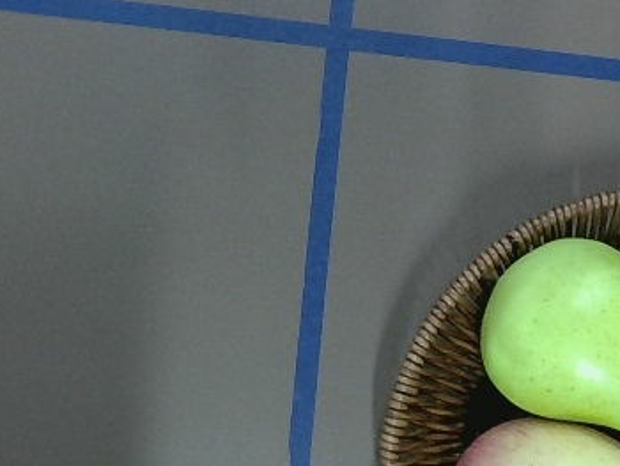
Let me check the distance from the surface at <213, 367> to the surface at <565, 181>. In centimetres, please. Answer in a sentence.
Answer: The surface at <213, 367> and the surface at <565, 181> sit about 17.8 centimeters from each other.
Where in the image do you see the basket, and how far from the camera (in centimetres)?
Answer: <429, 404>, 33.4 centimeters
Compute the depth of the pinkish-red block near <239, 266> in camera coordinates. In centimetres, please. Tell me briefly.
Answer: The camera can't see the pinkish-red block from here.
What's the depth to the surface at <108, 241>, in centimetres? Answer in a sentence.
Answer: As far as I can tell, the surface at <108, 241> is 35.4 centimeters from the camera.
